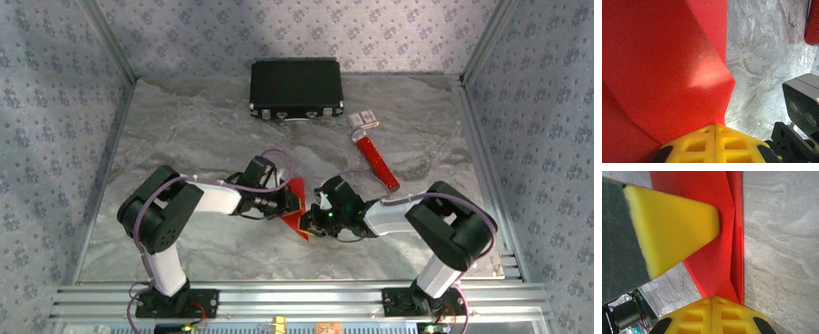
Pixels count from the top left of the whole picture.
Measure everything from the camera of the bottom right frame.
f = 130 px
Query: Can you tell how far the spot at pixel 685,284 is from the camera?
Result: roughly 12.7 centimetres
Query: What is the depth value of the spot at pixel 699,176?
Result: roughly 7.1 centimetres
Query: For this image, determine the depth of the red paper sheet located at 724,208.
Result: roughly 6.5 centimetres
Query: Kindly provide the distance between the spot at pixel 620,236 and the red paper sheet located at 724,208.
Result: roughly 4.6 centimetres
